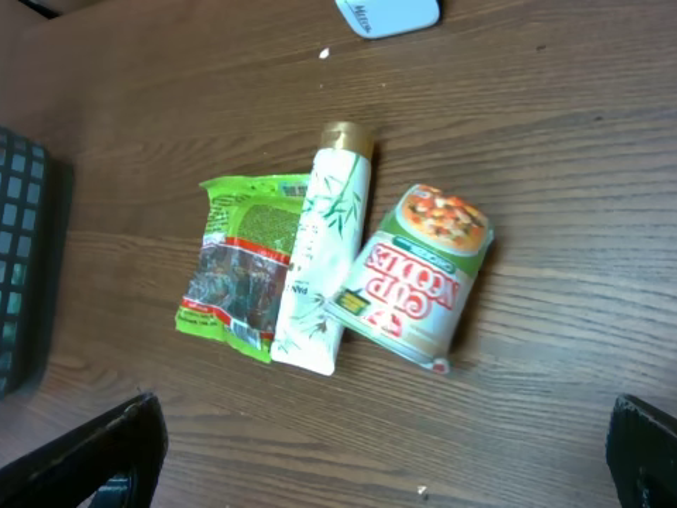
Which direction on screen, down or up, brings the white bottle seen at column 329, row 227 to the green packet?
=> Down
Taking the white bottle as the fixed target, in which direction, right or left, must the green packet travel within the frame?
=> Right
